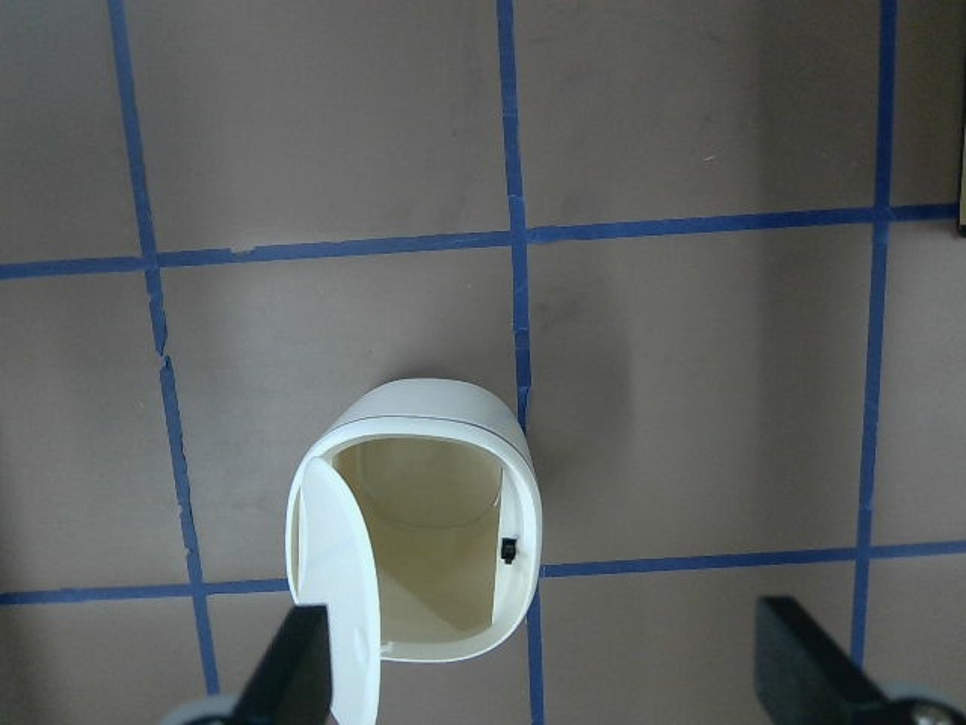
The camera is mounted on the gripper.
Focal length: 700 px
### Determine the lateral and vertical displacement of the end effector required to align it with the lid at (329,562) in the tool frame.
To center the lid at (329,562) on the tool axis, the gripper moves 8.4 centimeters to the left and 4.6 centimeters down.

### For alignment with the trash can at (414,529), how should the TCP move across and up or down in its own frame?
In the end effector's frame, pointing the fingers straight at the trash can at (414,529) calls for a shift of 6.4 centimeters to the left and 8.9 centimeters down.

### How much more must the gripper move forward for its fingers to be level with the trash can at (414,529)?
32.2 centimeters forward.

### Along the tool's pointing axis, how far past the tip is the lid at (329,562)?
Close to 15.3 centimeters.

